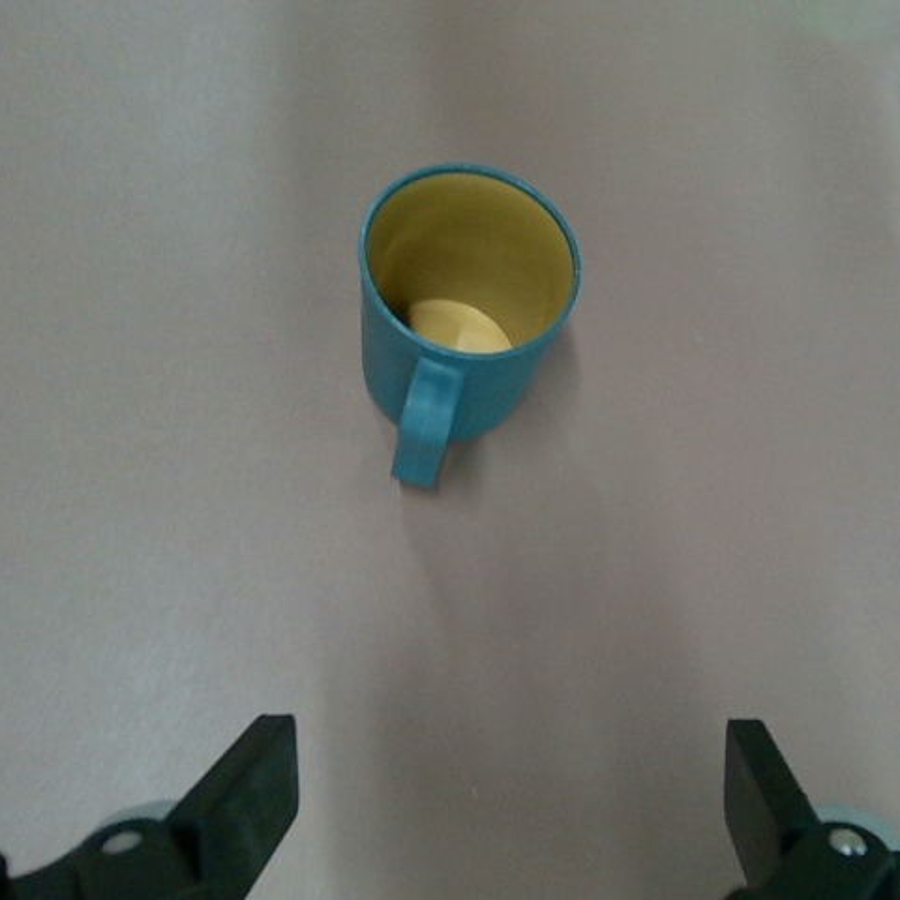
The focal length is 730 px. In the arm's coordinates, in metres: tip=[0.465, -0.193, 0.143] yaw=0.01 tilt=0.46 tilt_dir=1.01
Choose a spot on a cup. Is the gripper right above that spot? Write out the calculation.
Cup: at (469, 302)
Going straight down, the gripper lands at: (446, 710)
Offset right in the picture ≈ 0.005 m
Offset up in the picture ≈ 0.181 m
Picture right, in the arm's axes = (cos(yaw), sin(yaw)) = (cos(0.01), sin(0.01)) = (1.000, 0.010)
Picture up, in the arm's axes = (-sin(yaw), cos(yaw)) = (-0.010, 1.000)
Move = offset right · picture right + offset up · picture up = 0.005 · (1.000, 0.010) + 0.181 · (-0.010, 1.000) = (0.003, 0.181) m
Goal = tip + move = (0.465, -0.193) + (0.003, 0.181) = (0.468, -0.012) m
Length of the move = √(0.003² + 0.181²) = 0.181 m
Lined up (within 0.02 m)? 0.181 ≥ 0.02, so no
